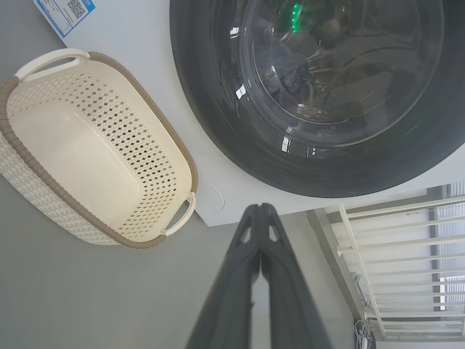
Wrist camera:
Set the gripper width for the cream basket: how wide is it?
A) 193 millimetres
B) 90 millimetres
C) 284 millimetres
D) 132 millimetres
C
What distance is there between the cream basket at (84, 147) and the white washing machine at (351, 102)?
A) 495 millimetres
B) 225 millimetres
A
